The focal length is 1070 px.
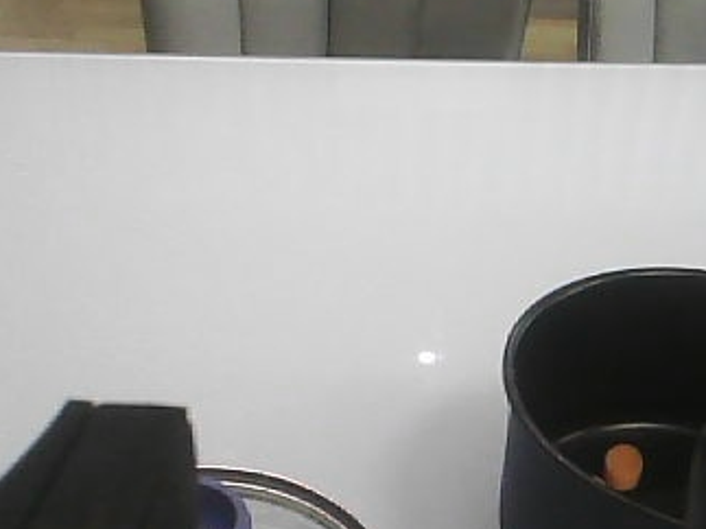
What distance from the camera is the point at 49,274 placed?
2.042ft

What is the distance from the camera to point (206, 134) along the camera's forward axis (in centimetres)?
78.8

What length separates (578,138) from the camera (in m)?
0.803

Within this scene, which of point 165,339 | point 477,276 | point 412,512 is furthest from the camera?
point 477,276

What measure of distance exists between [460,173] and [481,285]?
14.7 centimetres

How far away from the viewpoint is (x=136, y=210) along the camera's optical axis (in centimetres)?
68.9

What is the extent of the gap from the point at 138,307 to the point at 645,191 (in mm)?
354

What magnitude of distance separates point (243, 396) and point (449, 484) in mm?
114

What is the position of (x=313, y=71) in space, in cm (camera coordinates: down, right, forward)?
(-16.3, -3.3, 90.2)

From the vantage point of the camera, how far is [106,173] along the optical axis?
730 mm

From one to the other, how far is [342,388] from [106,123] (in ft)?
1.159

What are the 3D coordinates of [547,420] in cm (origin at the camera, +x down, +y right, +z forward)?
(7.0, 8.8, 48.0)

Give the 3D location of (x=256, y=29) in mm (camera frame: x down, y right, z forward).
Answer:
(-299, -121, 1372)

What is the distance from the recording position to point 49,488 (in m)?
0.096

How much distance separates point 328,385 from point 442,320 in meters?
0.086

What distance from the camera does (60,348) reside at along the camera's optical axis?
1.843 ft

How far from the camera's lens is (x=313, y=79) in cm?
88.7

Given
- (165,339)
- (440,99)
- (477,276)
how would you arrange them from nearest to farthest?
(165,339), (477,276), (440,99)

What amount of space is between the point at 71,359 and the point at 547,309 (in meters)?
0.250

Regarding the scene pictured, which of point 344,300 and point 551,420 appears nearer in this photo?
point 551,420

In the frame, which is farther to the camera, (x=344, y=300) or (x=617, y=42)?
(x=617, y=42)

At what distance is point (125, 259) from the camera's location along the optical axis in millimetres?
638

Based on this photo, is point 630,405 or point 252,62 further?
point 252,62
